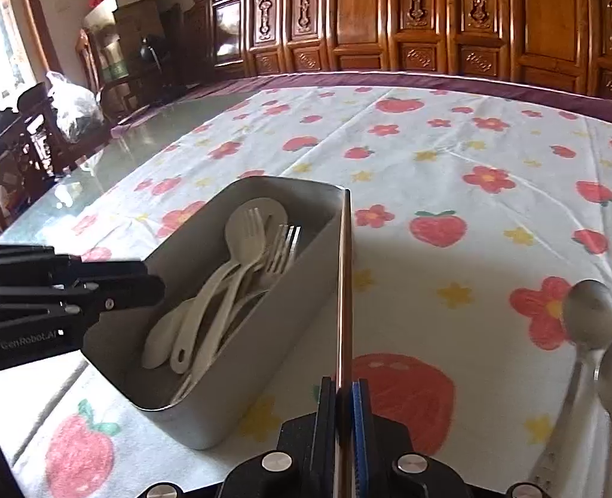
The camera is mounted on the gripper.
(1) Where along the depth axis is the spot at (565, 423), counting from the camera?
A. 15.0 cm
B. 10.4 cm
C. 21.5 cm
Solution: A
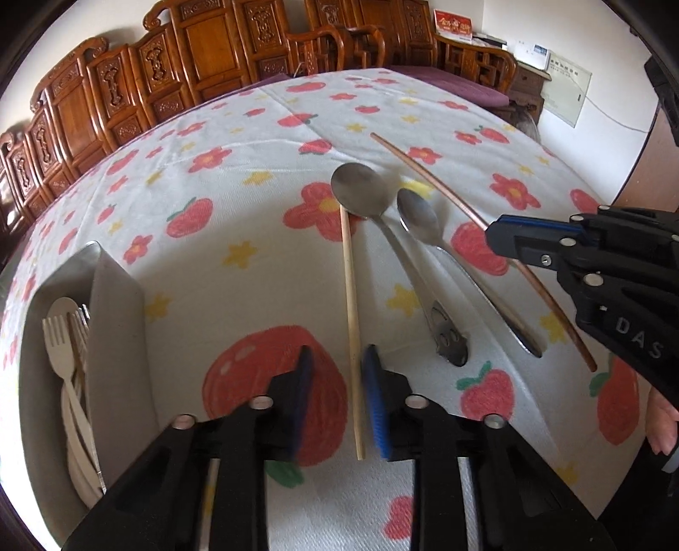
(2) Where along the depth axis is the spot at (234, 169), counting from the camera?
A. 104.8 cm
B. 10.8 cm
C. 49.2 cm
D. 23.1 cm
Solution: D
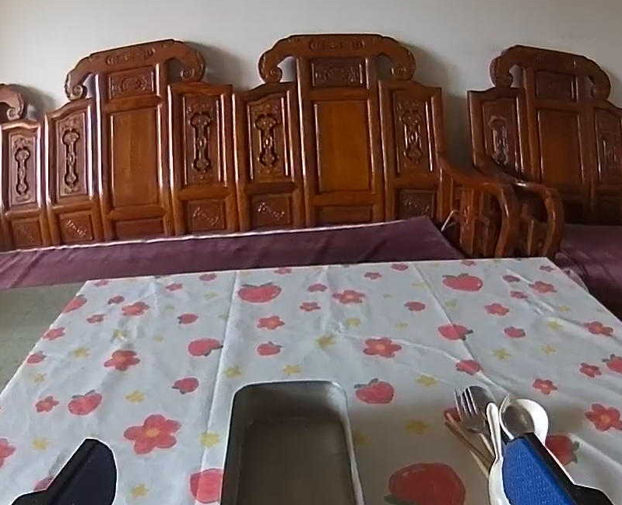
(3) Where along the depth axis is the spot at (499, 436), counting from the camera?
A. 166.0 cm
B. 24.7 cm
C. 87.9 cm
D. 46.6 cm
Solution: D
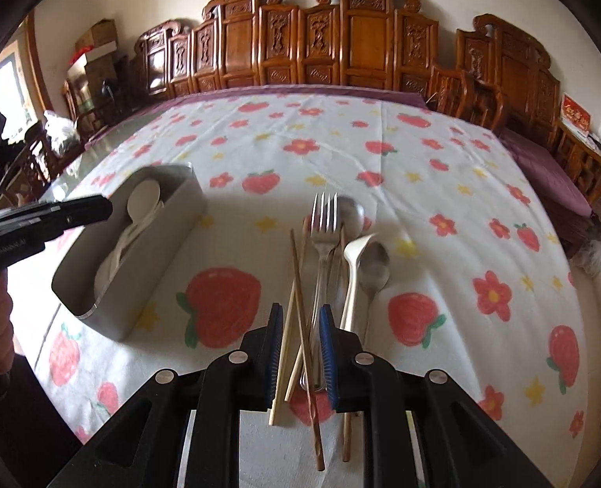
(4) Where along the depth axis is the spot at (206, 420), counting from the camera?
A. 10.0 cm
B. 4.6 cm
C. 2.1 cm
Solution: B
